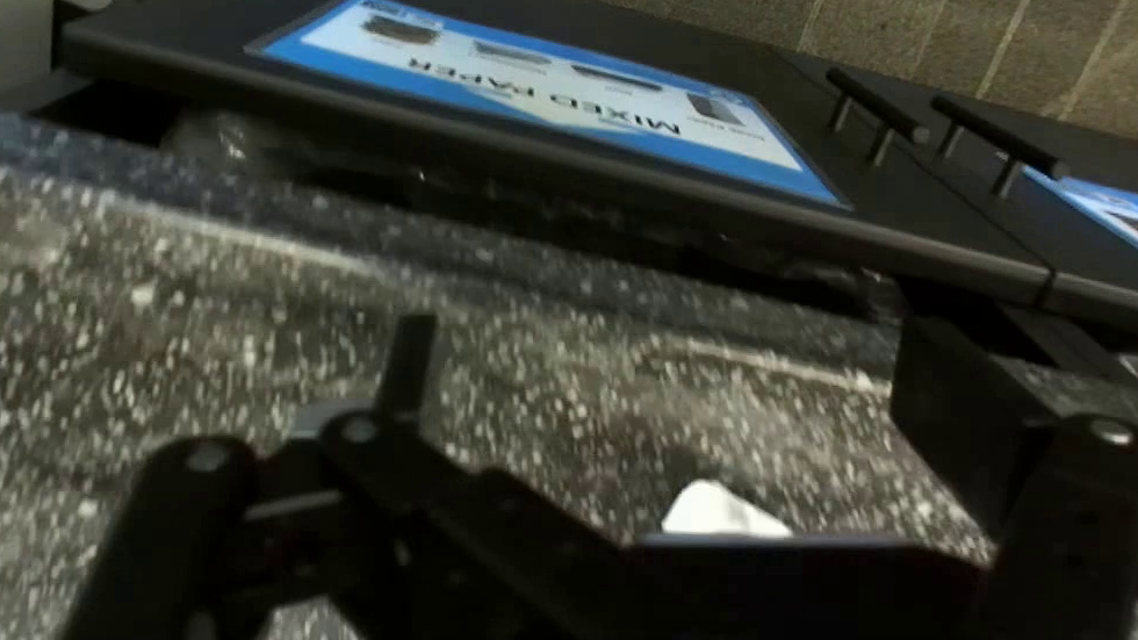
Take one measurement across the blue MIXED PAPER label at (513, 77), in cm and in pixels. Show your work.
Real size: about 27.8 cm
Opposite edges: (304, 23), (797, 152)
Size in the image = sqrt((797 - 304)^2 + (152 - 23)^2) = 510 px
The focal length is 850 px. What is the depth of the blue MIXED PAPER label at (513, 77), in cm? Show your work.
Depth = focal length * real size / size in the image = 850 * 27.8 / 510 = 46.3 cm
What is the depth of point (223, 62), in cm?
37.2
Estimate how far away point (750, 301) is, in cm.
22.7
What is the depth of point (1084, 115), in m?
1.006
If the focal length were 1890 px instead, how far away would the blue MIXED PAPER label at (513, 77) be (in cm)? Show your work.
Depth = focal length * real size / size in the image = 1890 * 27.8 / 510 = 103.0 cm
